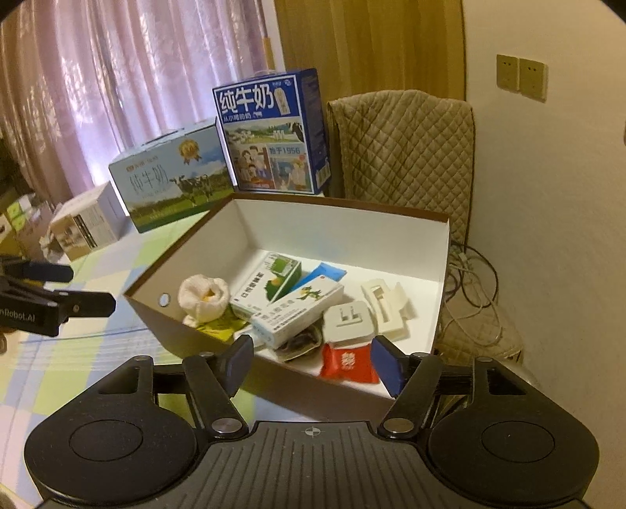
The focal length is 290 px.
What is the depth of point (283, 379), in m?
0.231
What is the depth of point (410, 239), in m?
0.375
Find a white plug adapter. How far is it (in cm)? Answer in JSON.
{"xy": [346, 321], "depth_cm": 34.2}
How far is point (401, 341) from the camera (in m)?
0.345
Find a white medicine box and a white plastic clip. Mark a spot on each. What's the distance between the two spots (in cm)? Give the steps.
White medicine box: at (297, 313), depth ~ 33.2 cm
White plastic clip: at (385, 304), depth ~ 35.7 cm
Offset in the image plane ~ 10.8 cm
Depth offset = 35.7 - 33.2 = 2.5 cm
Distance = sqrt(offset in the image plane**2 + depth offset**2) = sqrt(10.8**2 + 2.5**2) = 11.1 cm
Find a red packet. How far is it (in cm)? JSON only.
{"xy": [348, 362], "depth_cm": 30.8}
